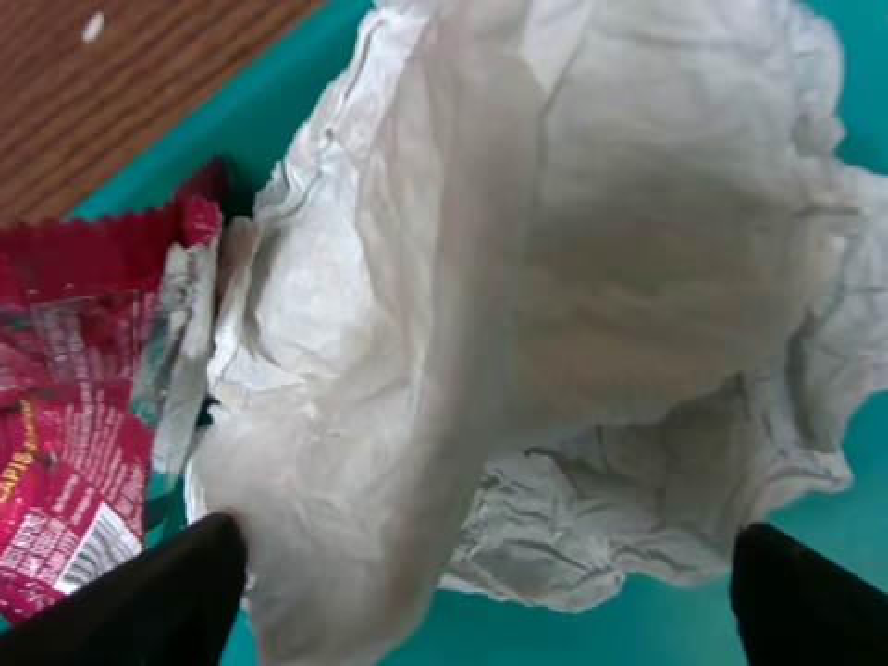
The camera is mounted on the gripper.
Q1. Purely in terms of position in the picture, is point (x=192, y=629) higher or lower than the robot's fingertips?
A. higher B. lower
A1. B

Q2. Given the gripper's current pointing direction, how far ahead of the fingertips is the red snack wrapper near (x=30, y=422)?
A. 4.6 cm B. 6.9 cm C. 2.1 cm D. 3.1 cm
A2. D

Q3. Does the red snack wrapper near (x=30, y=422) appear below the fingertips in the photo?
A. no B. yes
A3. A

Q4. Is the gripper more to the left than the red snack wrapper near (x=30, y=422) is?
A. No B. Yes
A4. A

